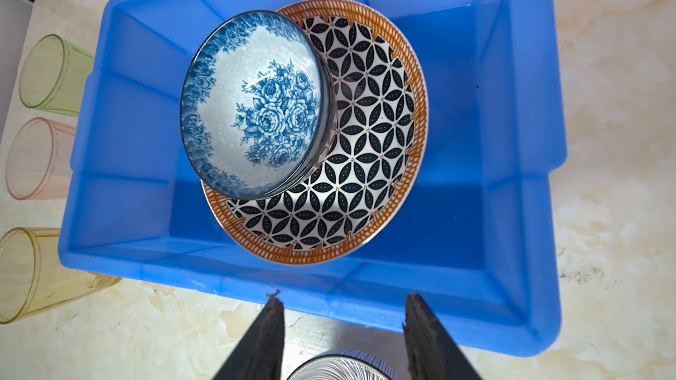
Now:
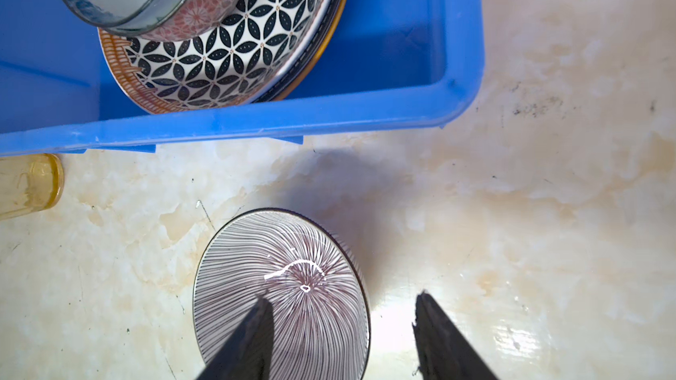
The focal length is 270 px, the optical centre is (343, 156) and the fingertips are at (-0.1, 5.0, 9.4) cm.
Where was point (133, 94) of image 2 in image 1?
[227, 225]
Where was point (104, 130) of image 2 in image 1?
[222, 286]
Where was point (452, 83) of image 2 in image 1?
[535, 333]
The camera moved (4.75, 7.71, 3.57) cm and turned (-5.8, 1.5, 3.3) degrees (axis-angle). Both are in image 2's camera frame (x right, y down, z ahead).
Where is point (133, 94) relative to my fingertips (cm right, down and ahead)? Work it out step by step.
In image 1: (227, 225)
Lens distortion: small, but non-square pixels can throw off triangulation
Depth ~ 18.7 cm
Right of the camera ~ -14.5 cm
Down from the camera ~ -4.0 cm
Offset = (right, down, depth) - fingertips = (-14.5, -4.0, 18.7) - (-0.1, 5.0, 9.4) = (-14.4, -9.0, 9.3) cm
Is that point where the fingertips would close? no
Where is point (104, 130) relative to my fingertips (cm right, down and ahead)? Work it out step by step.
In image 1: (222, 286)
Lens distortion: small, but non-square pixels can throw off triangulation
Depth ~ 14.1 cm
Right of the camera ~ -12.5 cm
Down from the camera ~ -1.2 cm
Offset = (right, down, depth) - fingertips = (-12.5, -1.2, 14.1) - (-0.1, 5.0, 9.4) = (-12.4, -6.2, 4.7) cm
Is that point where the fingertips would close? no
